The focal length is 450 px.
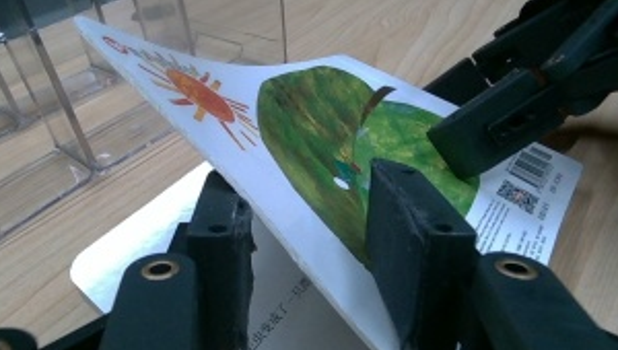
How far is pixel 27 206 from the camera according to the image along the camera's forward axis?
0.736 ft

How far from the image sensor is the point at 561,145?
0.810ft

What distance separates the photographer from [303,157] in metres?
0.154

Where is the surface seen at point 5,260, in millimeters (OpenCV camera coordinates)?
(-144, 40, 197)

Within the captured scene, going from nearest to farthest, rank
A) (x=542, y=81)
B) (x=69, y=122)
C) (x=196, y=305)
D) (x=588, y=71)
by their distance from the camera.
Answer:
(x=196, y=305) → (x=588, y=71) → (x=542, y=81) → (x=69, y=122)

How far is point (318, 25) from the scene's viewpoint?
397 mm

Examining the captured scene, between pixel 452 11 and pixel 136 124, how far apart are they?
0.287 meters

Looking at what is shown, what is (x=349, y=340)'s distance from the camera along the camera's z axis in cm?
16.3

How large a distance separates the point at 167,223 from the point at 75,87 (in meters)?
0.183

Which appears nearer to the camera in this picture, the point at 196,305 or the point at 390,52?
the point at 196,305

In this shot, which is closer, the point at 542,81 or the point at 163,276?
the point at 163,276

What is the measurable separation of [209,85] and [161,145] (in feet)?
0.394

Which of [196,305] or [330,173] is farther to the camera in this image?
[330,173]

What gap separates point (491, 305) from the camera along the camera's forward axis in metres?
0.065

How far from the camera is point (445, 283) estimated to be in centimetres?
7.6

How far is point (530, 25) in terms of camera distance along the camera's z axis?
0.219 meters

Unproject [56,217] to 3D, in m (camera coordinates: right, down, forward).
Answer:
(-0.130, 0.022, 0.218)

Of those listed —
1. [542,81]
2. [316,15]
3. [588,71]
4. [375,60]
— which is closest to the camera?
[588,71]

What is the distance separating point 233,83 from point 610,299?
16.0 cm

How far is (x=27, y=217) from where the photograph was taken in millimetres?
216

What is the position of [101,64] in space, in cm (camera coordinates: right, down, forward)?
(-16.4, -8.7, 33.9)

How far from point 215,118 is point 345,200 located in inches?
1.85

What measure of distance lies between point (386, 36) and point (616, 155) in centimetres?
19.0
